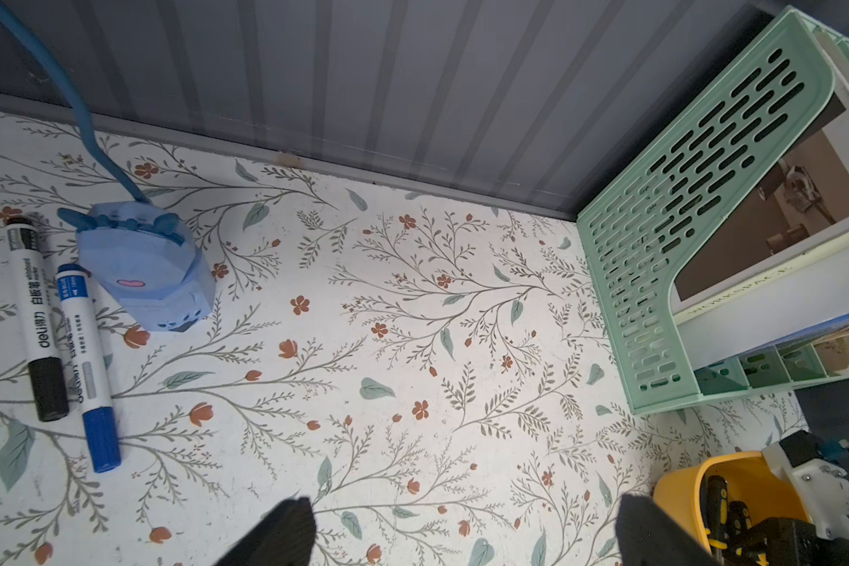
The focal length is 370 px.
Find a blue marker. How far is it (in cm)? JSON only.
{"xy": [83, 338], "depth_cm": 25.2}
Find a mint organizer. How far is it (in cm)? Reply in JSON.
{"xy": [659, 210], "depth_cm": 39.3}
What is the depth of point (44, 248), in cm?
27.3
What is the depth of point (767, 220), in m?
0.303
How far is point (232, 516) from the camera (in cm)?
25.8
